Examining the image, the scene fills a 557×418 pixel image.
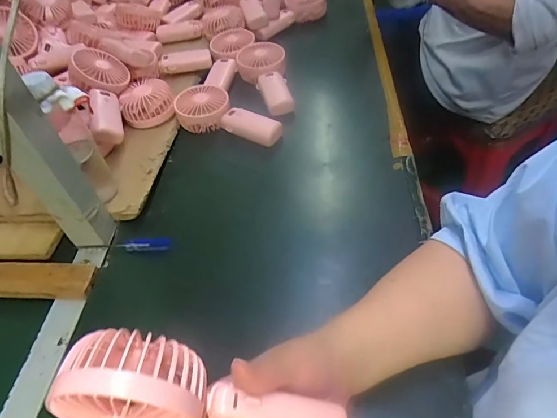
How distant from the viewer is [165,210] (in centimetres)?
54.1

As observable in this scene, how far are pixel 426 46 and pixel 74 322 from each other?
0.93m

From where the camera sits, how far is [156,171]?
56.6 centimetres

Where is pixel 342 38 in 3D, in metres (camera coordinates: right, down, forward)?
(0.142, -0.382, 0.891)

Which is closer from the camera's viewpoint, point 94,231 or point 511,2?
point 94,231

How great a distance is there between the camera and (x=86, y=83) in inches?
23.53

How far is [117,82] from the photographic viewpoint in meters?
0.62

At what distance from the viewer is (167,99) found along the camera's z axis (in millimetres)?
630

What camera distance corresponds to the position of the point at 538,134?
1.04 meters

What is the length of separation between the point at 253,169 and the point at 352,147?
142 mm

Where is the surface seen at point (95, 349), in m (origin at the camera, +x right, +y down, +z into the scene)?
(-0.103, 0.079, 0.224)

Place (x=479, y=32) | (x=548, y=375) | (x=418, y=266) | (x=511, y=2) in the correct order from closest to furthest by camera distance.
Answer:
(x=548, y=375), (x=418, y=266), (x=511, y=2), (x=479, y=32)

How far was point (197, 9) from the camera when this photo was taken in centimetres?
84.2

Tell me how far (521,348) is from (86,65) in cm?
64.5

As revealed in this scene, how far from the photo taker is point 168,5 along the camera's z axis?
914 mm

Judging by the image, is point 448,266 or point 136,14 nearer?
point 448,266

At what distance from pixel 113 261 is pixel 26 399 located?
16.6 centimetres

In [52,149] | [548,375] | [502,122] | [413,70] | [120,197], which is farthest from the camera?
[413,70]

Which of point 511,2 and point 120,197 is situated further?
point 511,2

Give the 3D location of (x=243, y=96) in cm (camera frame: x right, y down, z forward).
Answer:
(-6.7, -21.3, 75.5)

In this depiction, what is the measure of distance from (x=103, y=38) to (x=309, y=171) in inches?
17.41

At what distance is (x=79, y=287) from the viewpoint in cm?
46.0

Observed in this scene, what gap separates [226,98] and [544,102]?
83.0 centimetres
